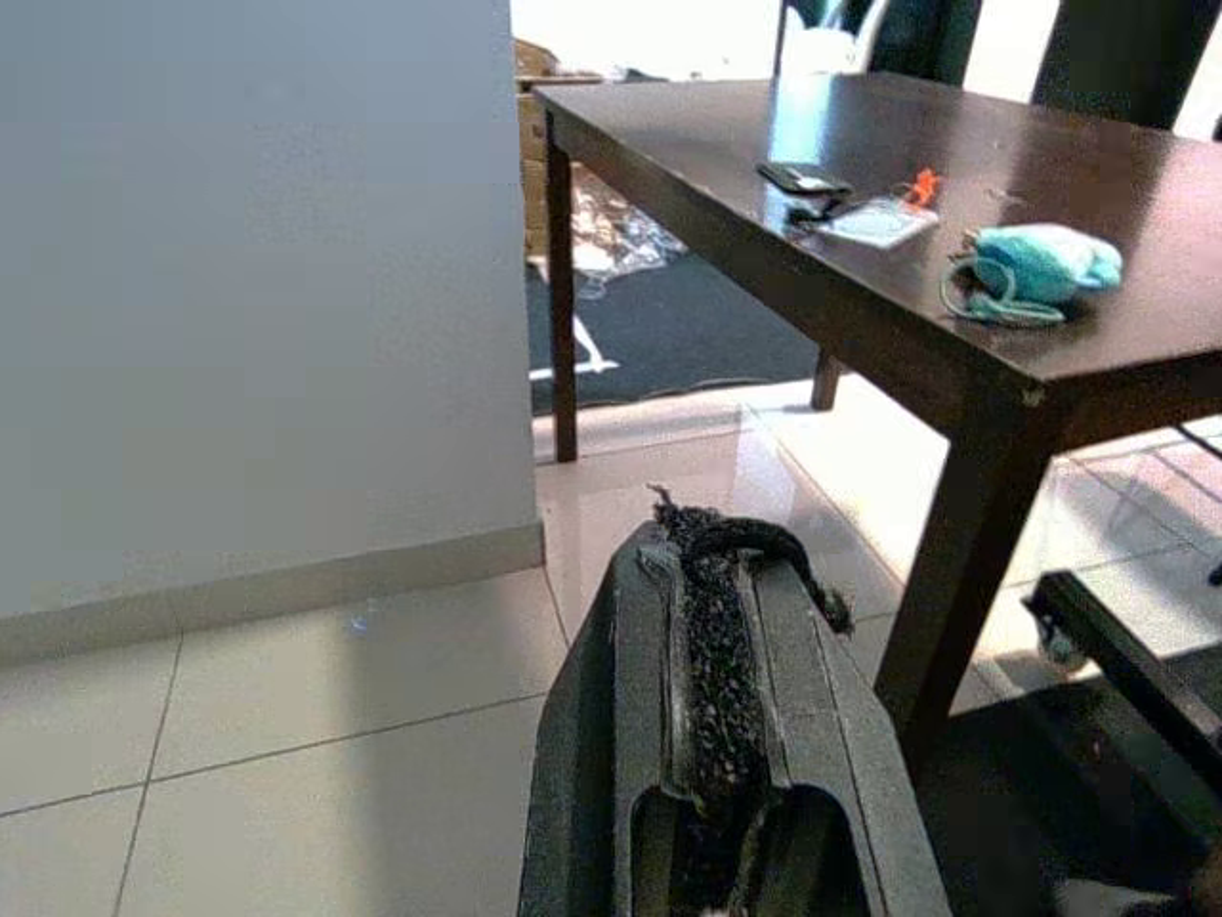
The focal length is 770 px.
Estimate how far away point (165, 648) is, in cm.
108.7
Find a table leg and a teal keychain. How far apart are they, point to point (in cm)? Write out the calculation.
Table leg: at (999, 457), depth ≈ 43.0 cm
Teal keychain: at (1033, 268), depth ≈ 46.8 cm
Difference in the image plane ≈ 12.2 cm
Depth difference = 46.8 − 43.0 = 3.8 cm
Distance = √(difference in the image plane² + depth difference²) = √(12.2² + 3.8²) = 12.8 cm
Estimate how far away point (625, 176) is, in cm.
86.6
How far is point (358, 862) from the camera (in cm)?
82.3
